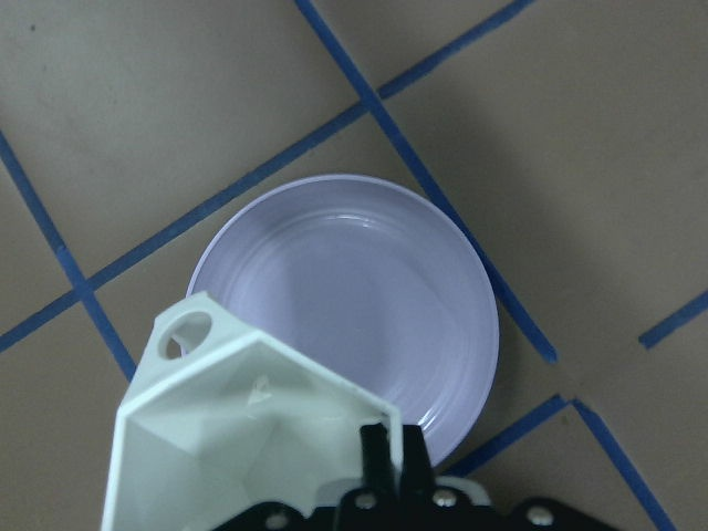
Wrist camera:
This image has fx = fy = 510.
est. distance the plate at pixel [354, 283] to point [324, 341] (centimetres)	4.3
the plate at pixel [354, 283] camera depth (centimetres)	34.2
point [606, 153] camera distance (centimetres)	35.2
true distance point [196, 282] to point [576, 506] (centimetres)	28.4
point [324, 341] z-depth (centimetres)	33.9
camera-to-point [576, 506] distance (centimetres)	32.9
